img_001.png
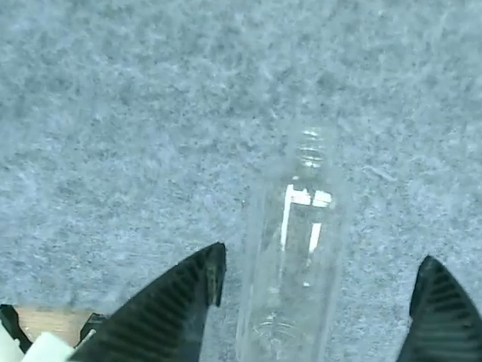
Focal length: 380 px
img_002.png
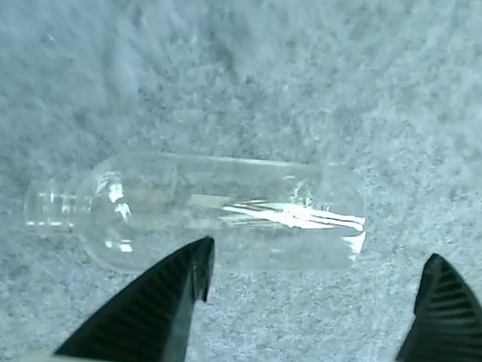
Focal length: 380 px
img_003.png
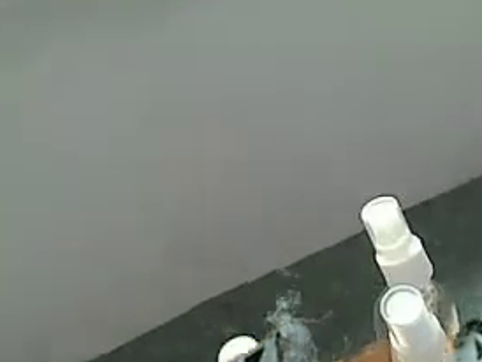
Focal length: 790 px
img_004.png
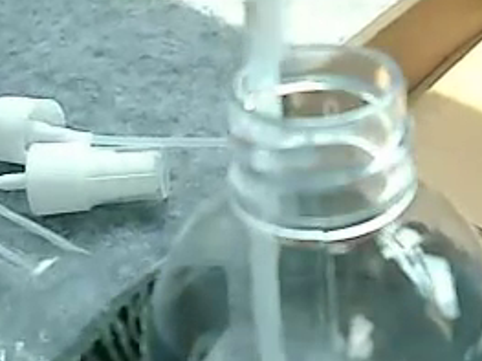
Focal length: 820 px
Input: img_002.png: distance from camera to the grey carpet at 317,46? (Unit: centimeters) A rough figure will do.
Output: Approximately 13 centimeters.
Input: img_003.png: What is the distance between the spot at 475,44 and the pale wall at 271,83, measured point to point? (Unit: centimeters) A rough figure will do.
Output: Approximately 15 centimeters.
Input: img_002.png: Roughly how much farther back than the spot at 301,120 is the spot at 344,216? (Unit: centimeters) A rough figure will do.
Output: Approximately 3 centimeters.
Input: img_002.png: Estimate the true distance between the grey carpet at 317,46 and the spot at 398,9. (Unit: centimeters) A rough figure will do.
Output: Approximately 3 centimeters.
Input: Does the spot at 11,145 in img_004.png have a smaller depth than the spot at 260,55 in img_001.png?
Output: Nope.
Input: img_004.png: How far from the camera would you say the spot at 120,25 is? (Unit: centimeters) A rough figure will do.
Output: Approximately 35 centimeters.
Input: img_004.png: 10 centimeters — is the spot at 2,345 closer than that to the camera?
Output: Nope.
